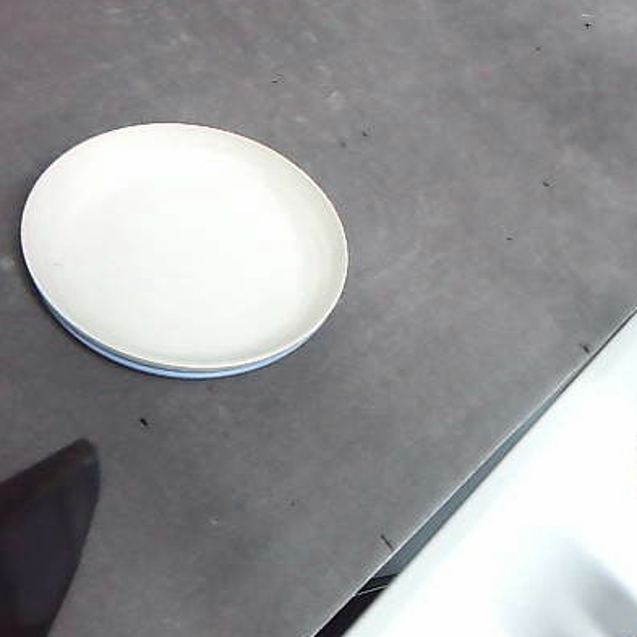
Input: hmm, the white plate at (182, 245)... left of my hand or right?
a: left b: right
Output: a
